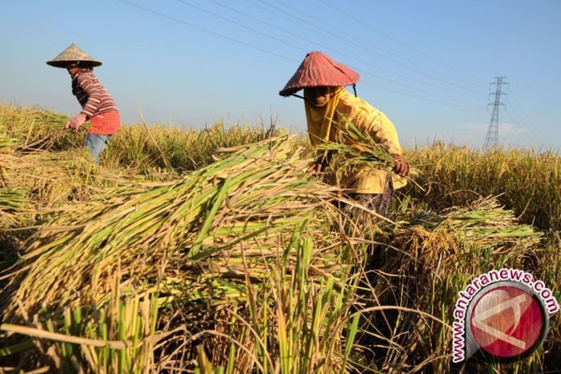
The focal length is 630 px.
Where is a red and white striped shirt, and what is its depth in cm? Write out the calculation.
Position in the image: (95, 103)
Opposite edges: (78, 72), (112, 133)
Apparent span = √((112 - 78)² + (133 - 72)²) = 70 px
Physical span ≈ 55.3 cm
Distance from the camera = focal length × physical span / apparent span = 630 × 55.3 / 70 = 497.7 cm
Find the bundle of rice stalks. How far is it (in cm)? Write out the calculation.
Position in the image: (176, 226)
Opposite edges: (14, 275), (324, 185)
Apparent span = √((324 - 14)² + (275 - 185)²) = 323 px
Physical span ≈ 104.0 cm
Distance from the camera = focal length × physical span / apparent span = 630 × 104.0 / 323 = 202.8 cm
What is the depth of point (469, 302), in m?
2.48
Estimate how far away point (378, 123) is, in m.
3.17
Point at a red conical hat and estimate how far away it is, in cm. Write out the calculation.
Position in the image: (320, 74)
Opposite edges: (278, 92), (357, 73)
Apparent span = √((357 - 278)² + (92 - 73)²) = 81 px
Physical span ≈ 41.5 cm
Distance from the camera = focal length × physical span / apparent span = 630 × 41.5 / 81 = 322.8 cm
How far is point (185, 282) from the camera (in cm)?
198.9
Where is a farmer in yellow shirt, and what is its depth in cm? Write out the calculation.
Position in the image: (343, 112)
Opposite edges: (306, 55), (387, 212)
Apparent span = √((387 - 306)² + (212 - 55)²) = 177 px
Physical span ≈ 91.6 cm
Distance from the camera = focal length × physical span / apparent span = 630 × 91.6 / 177 = 326.0 cm
